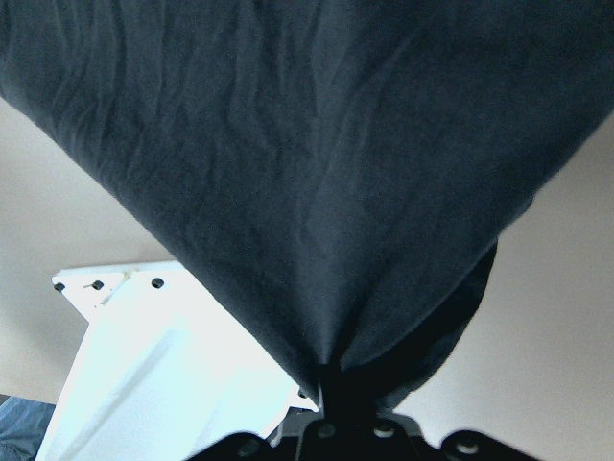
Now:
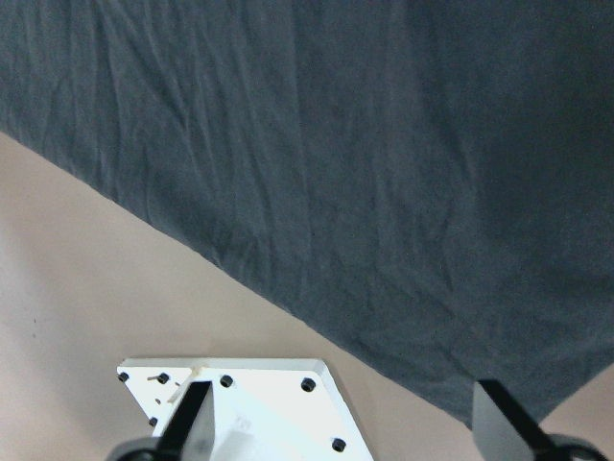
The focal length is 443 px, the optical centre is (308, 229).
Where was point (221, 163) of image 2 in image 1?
out of view
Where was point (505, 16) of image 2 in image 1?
out of view
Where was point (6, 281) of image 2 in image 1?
out of view
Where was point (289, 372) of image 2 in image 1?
hidden
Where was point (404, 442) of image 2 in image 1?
hidden
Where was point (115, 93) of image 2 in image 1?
out of view
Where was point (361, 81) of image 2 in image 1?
out of view
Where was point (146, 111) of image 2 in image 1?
out of view
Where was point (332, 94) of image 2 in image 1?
out of view
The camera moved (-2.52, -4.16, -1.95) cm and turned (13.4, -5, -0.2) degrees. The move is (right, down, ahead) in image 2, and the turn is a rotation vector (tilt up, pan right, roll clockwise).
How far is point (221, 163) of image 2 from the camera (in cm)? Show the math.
Match in image 1: out of view, so can't triangulate
Depth by eye ≈ 25.0 cm
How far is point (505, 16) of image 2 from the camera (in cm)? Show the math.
Match in image 1: out of view, so can't triangulate
Depth by eye ≈ 16.8 cm
